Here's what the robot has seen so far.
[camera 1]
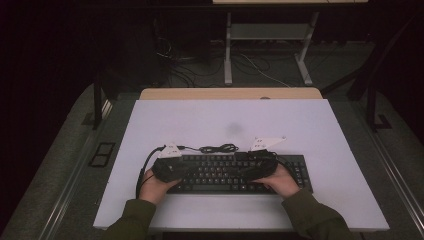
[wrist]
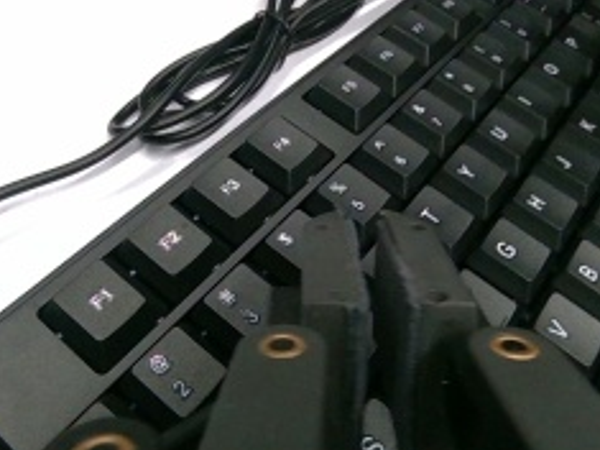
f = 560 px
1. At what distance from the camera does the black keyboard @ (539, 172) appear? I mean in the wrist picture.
Around 14.6 centimetres.
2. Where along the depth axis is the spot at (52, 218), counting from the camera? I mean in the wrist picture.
Around 14.5 centimetres.
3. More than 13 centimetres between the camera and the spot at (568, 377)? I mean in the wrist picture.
Nope.
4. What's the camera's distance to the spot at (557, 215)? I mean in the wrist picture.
Around 13.8 centimetres.
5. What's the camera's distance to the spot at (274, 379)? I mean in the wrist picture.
Around 6.4 centimetres.
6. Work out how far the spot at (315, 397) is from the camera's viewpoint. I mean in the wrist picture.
Around 6.1 centimetres.
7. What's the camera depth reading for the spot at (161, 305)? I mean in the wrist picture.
Around 11.6 centimetres.
